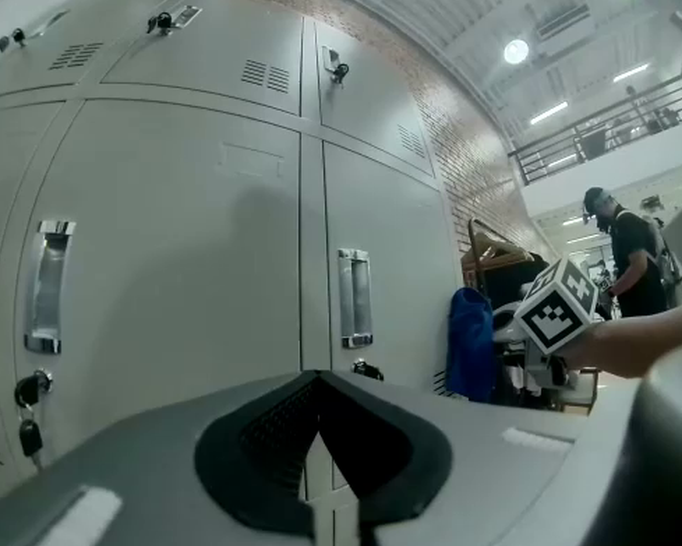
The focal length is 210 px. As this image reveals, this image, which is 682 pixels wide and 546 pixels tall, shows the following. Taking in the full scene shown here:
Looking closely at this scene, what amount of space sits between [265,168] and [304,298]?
5.56 inches

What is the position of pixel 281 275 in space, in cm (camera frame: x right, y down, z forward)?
(-5.5, 0.3, 18.8)

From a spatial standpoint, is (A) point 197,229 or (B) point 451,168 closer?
(A) point 197,229

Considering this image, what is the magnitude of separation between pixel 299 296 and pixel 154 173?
0.18 m

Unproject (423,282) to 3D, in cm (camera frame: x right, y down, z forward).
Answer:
(12.1, 1.4, 30.2)

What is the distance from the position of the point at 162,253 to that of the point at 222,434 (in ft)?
0.50

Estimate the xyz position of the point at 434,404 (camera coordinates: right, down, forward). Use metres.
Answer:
(0.037, 0.051, 0.072)

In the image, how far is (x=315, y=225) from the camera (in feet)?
0.72

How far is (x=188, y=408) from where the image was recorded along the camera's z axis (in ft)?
0.19

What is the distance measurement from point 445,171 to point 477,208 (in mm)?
601

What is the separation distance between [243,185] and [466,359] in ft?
1.19

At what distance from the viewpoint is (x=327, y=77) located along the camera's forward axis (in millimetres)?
290

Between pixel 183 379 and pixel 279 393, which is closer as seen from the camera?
pixel 279 393

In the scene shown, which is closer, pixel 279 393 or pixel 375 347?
pixel 279 393

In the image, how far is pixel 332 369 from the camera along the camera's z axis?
19.9 cm

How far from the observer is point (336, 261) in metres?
0.23

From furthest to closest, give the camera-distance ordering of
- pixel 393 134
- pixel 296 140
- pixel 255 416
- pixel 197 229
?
pixel 393 134
pixel 296 140
pixel 197 229
pixel 255 416

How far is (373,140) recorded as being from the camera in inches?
12.16

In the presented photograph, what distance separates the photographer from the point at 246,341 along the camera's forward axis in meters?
0.16

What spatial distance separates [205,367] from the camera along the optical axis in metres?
0.14

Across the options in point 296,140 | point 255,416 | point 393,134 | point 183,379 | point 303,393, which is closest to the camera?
point 255,416

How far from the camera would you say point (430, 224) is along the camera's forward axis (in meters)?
0.34

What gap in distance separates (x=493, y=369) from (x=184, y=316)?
380 mm
